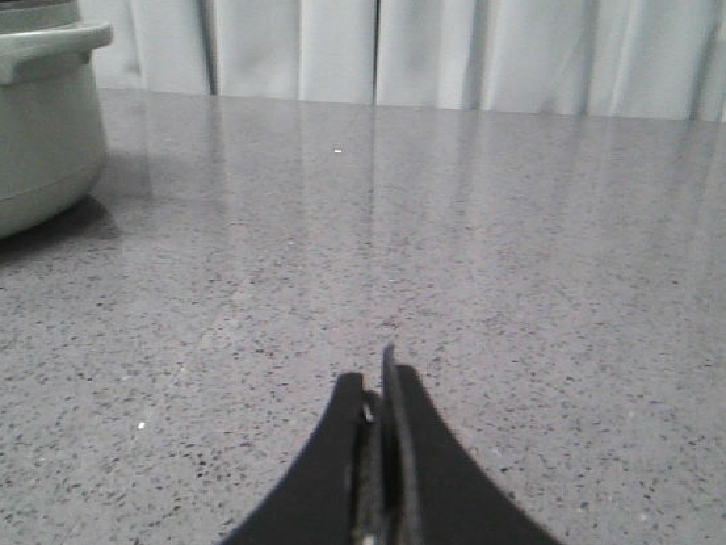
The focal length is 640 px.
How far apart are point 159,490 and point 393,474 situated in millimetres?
155

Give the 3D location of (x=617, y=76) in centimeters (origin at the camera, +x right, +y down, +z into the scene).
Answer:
(27.8, -21.4, 70.0)

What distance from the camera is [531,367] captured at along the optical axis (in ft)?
0.942

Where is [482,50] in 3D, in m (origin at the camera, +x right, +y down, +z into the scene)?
(0.134, -0.249, 0.717)

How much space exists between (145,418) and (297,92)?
582mm

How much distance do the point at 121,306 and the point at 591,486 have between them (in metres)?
0.230

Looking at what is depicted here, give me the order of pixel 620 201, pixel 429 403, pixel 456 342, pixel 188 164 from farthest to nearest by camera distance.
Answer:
pixel 188 164 > pixel 620 201 > pixel 456 342 > pixel 429 403

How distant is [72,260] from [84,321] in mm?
71

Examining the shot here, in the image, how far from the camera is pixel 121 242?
0.394m

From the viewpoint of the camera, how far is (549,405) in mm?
264

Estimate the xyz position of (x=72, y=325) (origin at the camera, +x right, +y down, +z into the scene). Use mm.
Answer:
(-138, 25, 312)

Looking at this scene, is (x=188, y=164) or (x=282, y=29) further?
(x=282, y=29)

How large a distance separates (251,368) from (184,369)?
0.028m

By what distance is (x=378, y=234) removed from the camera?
41.5 cm

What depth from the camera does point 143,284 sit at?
34.7 centimetres

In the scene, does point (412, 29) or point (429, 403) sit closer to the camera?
point (429, 403)

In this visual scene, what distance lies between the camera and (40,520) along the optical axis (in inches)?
8.25

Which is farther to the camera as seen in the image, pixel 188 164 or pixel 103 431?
pixel 188 164

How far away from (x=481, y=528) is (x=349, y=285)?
0.283m

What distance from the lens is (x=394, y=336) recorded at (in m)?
0.307

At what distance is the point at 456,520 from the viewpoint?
0.071 m

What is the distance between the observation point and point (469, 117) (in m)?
0.700

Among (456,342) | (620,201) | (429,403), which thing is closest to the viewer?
(429,403)
